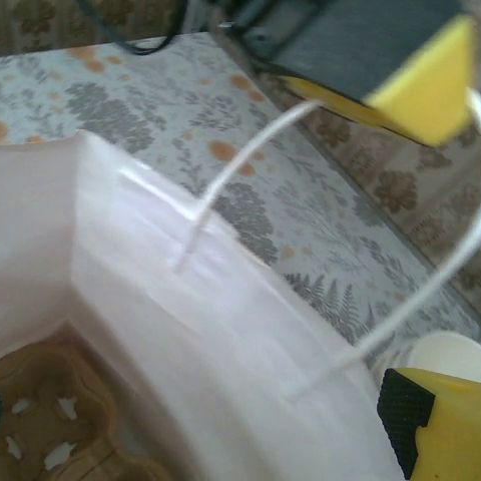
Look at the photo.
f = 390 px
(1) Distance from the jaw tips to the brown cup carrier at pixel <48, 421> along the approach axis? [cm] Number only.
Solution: 16.6
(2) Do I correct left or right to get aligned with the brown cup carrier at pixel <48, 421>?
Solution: left
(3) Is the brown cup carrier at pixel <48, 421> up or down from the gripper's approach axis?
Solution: down
